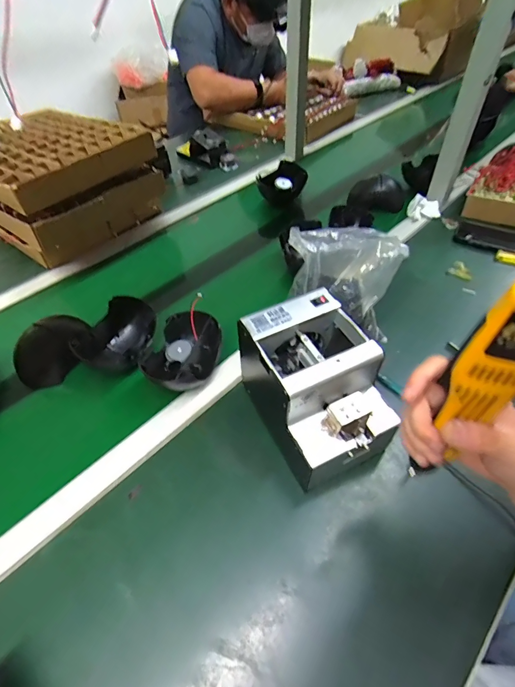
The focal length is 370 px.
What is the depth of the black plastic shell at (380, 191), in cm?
88.2
